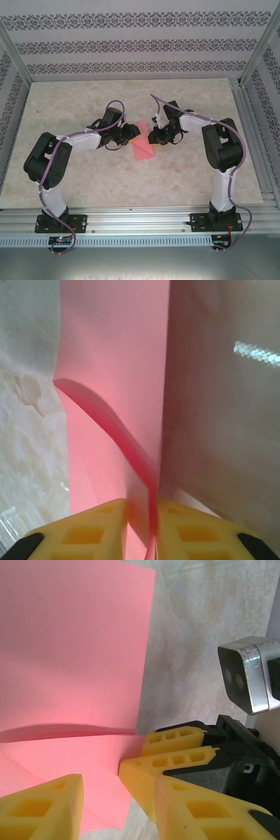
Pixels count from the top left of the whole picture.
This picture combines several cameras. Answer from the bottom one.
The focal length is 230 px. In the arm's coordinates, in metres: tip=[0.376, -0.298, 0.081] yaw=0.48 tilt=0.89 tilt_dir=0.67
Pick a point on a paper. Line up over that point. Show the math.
Paper: at (63, 647)
Where the gripper would land: (35, 739)
Error right in the picture ≈ 0.024 m
Error up in the picture ≈ 0.051 m
Picture right, in the arm's axes = (cos(yaw), sin(yaw)) = (cos(0.48), sin(0.48)) = (0.887, 0.462)
Picture up, in the arm's axes = (-sin(yaw), cos(yaw)) = (-0.462, 0.887)
Move = error right · picture right + error up · picture up = 0.024 · (0.887, 0.462) + 0.051 · (-0.462, 0.887) = (-0.002, 0.056) m
Target = tip + move = (0.376, -0.298) + (-0.002, 0.056) = (0.374, -0.242) m
Distance to move = √((-0.002)² + 0.056²) = 0.056 m
Lined up before the move (within 0.02 m)? 0.056 ≥ 0.02, so no
